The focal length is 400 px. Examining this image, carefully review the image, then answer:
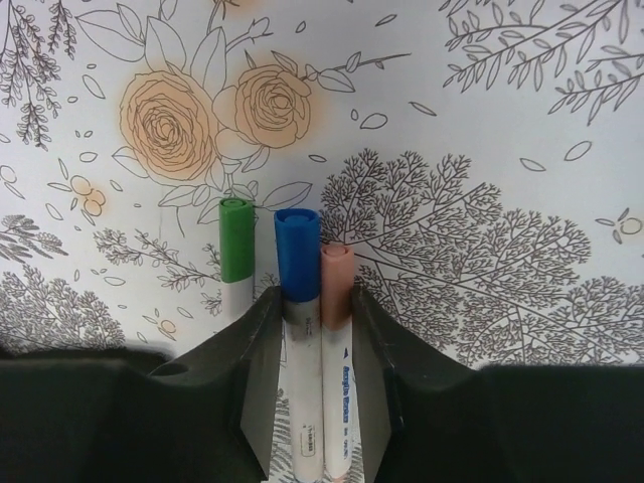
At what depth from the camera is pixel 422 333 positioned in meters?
0.15

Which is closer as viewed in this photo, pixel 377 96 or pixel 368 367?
pixel 368 367

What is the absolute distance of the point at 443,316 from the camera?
147mm

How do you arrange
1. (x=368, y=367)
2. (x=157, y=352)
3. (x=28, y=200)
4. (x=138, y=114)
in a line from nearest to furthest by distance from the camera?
(x=368, y=367) → (x=138, y=114) → (x=28, y=200) → (x=157, y=352)

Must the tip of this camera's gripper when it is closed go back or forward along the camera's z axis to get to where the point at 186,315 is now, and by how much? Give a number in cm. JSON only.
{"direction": "forward", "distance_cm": 2.9}

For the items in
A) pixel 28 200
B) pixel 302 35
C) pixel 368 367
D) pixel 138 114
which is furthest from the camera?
pixel 28 200

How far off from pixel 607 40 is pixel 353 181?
0.08 metres

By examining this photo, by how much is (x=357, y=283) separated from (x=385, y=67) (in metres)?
0.07

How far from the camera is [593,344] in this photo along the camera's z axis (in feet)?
0.45

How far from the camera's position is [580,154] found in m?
0.11

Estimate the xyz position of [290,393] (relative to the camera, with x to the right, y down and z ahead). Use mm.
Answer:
(-13, 62, 165)

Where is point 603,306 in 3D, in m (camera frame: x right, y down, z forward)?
(0.094, 0.020, 0.131)

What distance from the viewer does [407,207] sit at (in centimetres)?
13.3

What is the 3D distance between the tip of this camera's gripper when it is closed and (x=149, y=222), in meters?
0.08

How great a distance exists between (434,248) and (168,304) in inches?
4.68

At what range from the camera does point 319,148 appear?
0.13m

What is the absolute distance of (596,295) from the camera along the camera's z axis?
130 mm

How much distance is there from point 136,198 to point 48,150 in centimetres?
4.1

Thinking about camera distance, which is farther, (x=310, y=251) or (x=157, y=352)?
(x=157, y=352)

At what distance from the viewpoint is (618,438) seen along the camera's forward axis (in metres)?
0.03

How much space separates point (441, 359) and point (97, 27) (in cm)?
14.8

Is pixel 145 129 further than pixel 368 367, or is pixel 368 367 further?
pixel 145 129

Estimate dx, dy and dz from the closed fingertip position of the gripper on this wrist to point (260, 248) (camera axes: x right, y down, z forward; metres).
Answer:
(-0.023, -0.018, 0.004)

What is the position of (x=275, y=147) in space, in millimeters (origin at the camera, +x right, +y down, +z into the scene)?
(-16, -33, 134)

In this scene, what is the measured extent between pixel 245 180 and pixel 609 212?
118mm

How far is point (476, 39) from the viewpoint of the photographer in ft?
0.35

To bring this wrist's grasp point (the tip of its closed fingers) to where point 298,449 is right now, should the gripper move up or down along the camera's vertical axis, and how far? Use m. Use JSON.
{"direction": "down", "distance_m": 0.073}
